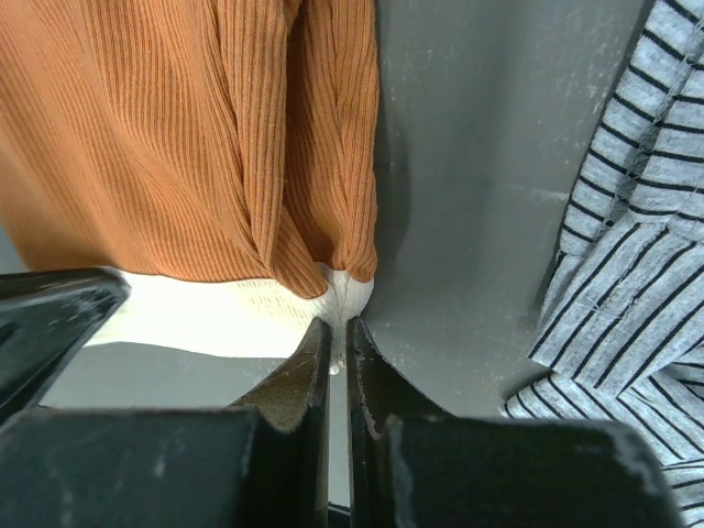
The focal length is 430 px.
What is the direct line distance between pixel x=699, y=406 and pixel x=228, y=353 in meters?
0.153
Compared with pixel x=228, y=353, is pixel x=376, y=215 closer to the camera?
yep
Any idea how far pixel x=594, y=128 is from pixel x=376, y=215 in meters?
0.058
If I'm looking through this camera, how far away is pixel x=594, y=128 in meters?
0.101
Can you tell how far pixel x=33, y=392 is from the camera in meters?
0.149
